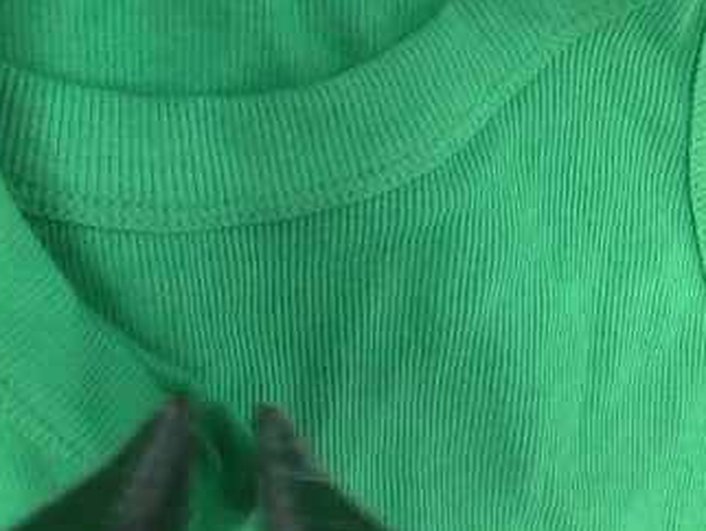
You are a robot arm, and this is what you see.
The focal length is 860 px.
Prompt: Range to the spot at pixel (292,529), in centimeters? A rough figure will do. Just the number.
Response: 9

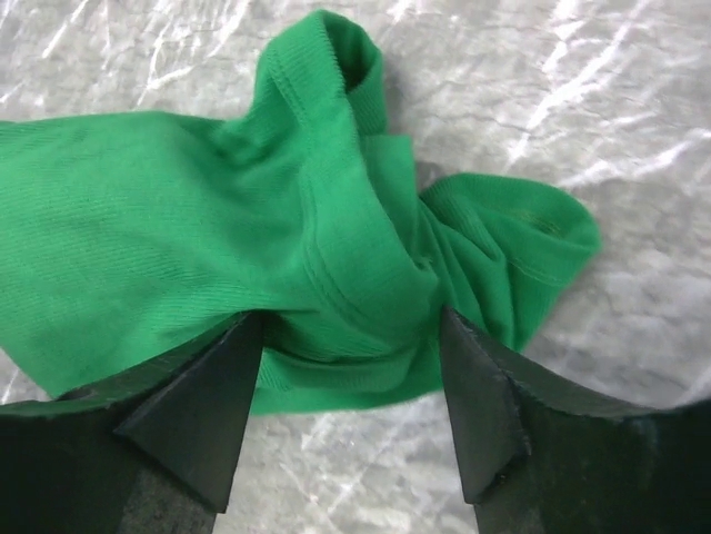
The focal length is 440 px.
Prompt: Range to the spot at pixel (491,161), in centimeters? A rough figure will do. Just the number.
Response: 18

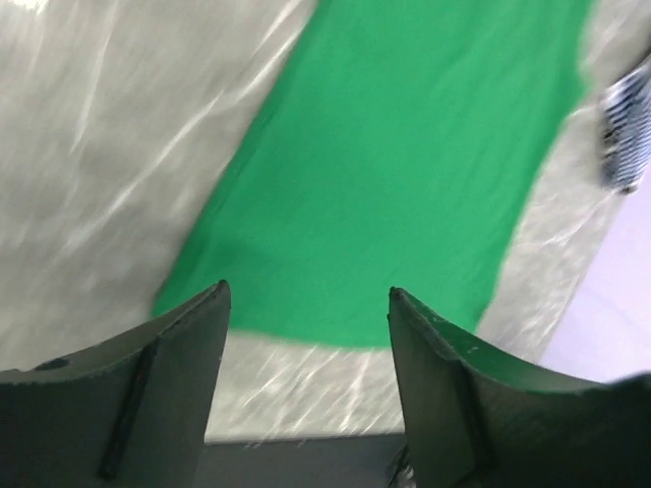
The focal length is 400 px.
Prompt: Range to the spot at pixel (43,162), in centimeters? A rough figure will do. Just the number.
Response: 18

